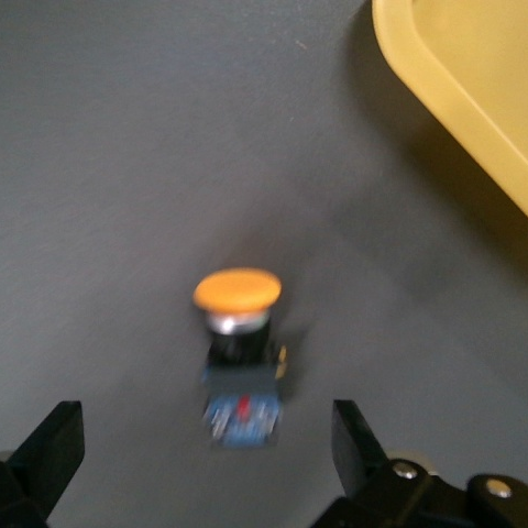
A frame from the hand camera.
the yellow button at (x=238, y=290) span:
3.9 centimeters.
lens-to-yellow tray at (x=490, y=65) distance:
18.8 centimeters.
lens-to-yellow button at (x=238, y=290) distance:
18.8 centimeters.
